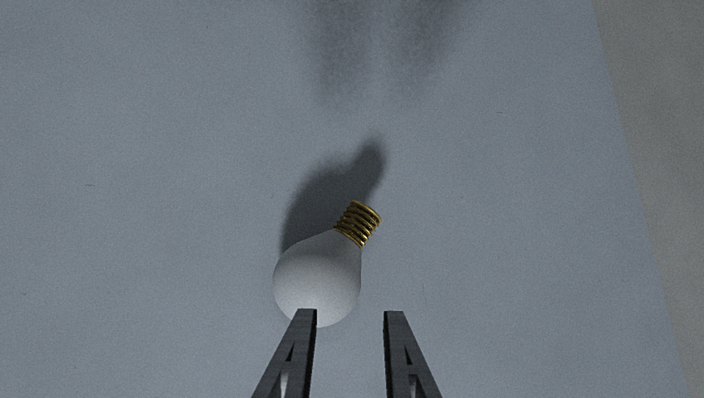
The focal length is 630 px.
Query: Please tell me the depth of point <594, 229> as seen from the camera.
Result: Approximately 27.9 centimeters
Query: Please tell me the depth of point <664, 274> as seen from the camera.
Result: Approximately 28.8 centimeters
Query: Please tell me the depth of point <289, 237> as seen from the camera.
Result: Approximately 23.9 centimeters
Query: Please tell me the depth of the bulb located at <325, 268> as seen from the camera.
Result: Approximately 21.1 centimeters
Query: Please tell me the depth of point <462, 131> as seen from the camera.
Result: Approximately 26.6 centimeters
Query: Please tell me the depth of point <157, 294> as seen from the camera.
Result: Approximately 22.3 centimeters
